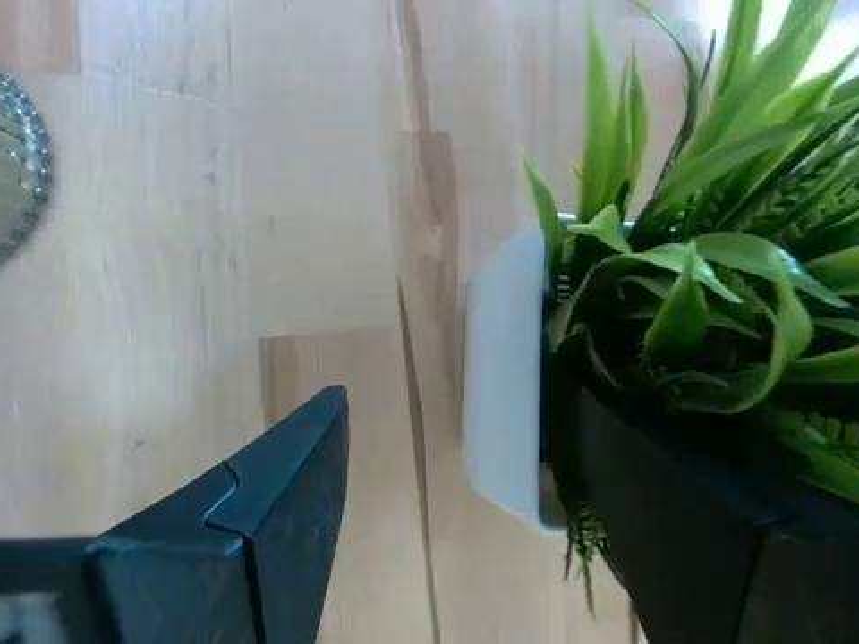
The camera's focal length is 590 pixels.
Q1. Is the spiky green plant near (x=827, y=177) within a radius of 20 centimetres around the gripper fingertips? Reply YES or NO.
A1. YES

